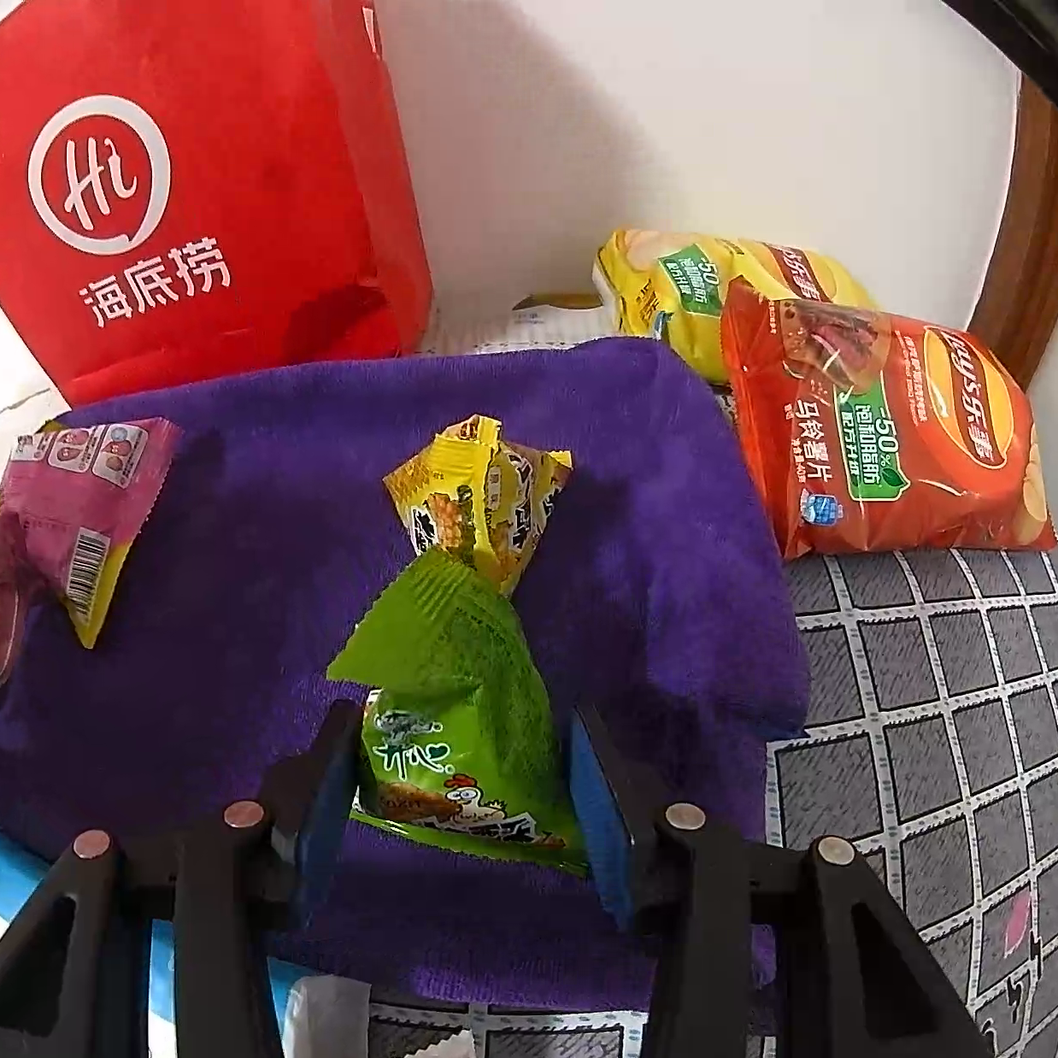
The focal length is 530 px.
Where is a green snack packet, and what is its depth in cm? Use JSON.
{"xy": [461, 766], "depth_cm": 9.7}
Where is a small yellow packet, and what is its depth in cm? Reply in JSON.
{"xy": [475, 496], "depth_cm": 13.0}
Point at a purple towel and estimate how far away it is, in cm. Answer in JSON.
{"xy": [650, 599], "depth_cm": 15.6}
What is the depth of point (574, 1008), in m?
0.082
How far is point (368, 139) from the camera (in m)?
0.162
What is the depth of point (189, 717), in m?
0.160
